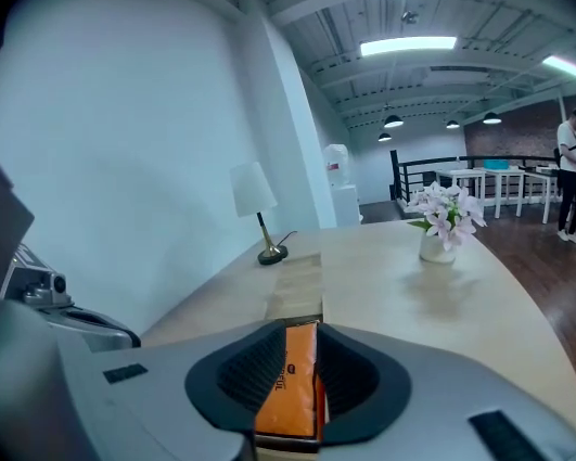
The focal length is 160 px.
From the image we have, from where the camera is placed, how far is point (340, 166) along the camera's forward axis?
61.22 inches

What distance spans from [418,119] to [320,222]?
518.6cm

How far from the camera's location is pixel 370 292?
330 millimetres

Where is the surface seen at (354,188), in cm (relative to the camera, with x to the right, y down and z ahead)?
(65.8, -43.6, 155.1)

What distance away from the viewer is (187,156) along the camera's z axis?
0.637 m

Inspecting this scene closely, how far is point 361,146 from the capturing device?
4451mm

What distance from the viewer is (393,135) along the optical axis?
391.5cm

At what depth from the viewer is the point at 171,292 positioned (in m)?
0.532

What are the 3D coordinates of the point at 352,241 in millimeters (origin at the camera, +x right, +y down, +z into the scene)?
(247, 40, 601)

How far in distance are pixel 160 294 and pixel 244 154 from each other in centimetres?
83.8

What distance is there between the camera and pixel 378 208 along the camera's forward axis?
3344 millimetres

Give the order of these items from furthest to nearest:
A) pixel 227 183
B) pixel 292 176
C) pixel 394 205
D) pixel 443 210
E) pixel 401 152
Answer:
pixel 401 152 → pixel 394 205 → pixel 292 176 → pixel 227 183 → pixel 443 210

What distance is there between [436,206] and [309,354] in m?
0.403

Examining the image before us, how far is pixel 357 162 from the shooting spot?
459.8 cm

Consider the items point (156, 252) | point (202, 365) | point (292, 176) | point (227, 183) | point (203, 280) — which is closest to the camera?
point (202, 365)

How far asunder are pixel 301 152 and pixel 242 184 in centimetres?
63.9

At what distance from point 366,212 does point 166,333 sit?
12.127 ft

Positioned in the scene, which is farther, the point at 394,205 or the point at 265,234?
the point at 394,205

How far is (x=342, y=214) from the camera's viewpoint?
1.647 metres

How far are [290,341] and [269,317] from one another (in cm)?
7.3

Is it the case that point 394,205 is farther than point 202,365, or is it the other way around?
point 394,205

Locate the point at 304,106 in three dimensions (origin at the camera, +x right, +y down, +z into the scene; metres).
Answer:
(0.110, -1.018, 1.180)

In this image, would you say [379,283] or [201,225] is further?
[201,225]
